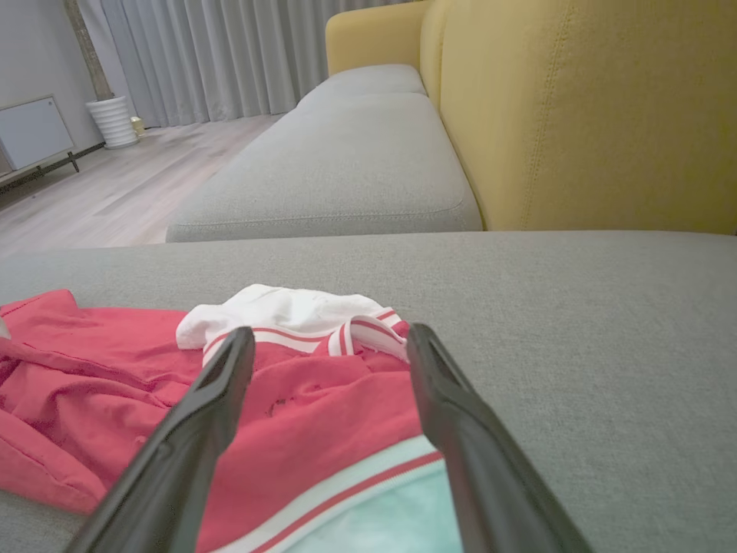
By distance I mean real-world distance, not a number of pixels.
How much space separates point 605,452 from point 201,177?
2.275 m

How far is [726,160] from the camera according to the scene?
487 millimetres

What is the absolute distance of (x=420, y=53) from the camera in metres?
2.531

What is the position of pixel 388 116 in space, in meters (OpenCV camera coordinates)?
(0.052, -0.436, 1.081)

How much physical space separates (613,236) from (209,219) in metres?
0.581

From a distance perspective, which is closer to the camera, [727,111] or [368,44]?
[727,111]

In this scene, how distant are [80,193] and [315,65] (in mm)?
2319

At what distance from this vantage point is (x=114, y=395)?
0.224 meters

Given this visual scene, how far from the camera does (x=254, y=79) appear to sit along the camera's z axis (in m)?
3.534

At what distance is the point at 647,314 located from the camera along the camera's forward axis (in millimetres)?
301

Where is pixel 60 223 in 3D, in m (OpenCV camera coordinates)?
(-1.474, -0.260, 1.661)

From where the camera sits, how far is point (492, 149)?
2.114 ft

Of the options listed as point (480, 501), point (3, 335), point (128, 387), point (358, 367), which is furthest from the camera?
point (3, 335)

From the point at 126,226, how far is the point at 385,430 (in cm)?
177.1

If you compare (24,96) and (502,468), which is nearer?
(502,468)

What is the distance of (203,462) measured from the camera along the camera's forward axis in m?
0.069

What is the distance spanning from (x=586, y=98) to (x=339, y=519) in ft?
1.666

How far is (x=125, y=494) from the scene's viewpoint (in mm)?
55

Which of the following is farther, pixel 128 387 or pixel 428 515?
pixel 128 387

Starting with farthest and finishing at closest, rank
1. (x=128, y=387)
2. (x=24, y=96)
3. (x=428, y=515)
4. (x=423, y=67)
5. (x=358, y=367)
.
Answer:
(x=24, y=96), (x=423, y=67), (x=128, y=387), (x=358, y=367), (x=428, y=515)

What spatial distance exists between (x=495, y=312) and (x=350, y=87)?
1.755 m

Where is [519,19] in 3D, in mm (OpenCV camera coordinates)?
(196, -337, 538)

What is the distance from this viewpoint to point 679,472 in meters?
0.196
